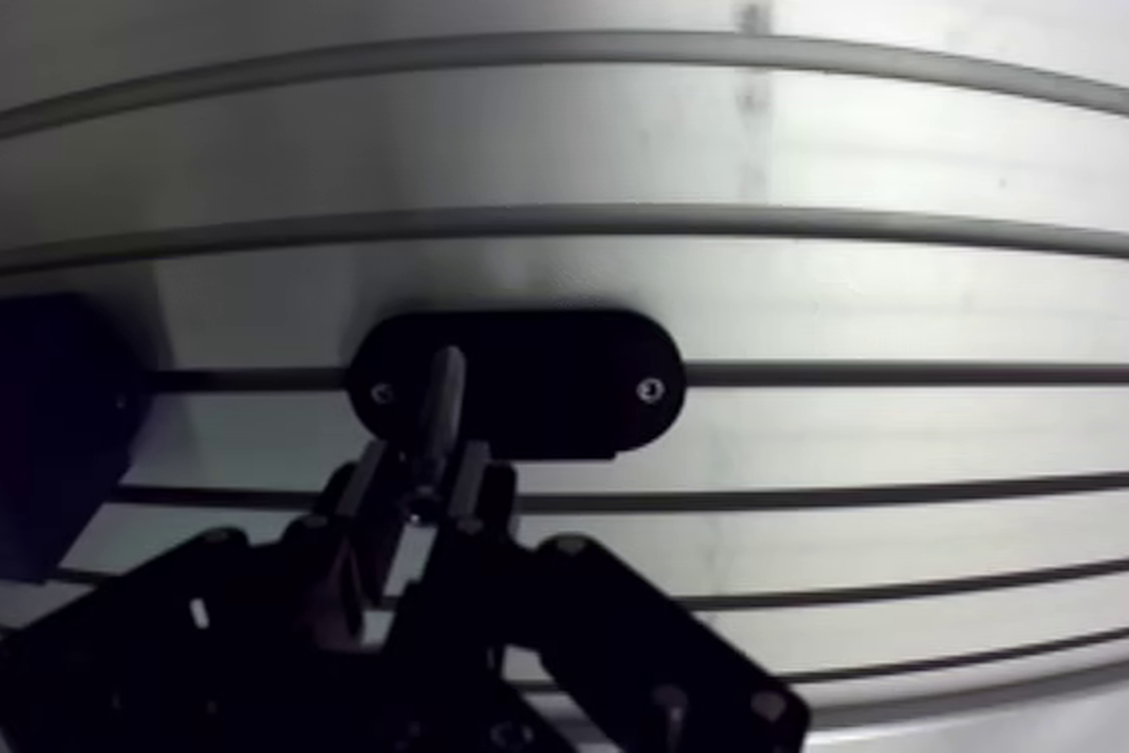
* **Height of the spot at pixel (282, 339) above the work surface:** 0 cm
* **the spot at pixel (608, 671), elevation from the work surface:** 14 cm
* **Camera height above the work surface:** 21 cm
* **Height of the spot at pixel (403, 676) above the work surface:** 15 cm
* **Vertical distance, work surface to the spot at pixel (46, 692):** 16 cm
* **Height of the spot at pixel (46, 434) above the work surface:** 4 cm
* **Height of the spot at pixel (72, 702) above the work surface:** 16 cm
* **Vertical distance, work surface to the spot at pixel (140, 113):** 0 cm
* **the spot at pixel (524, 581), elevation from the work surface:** 12 cm
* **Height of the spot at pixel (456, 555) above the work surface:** 12 cm
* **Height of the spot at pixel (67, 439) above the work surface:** 3 cm
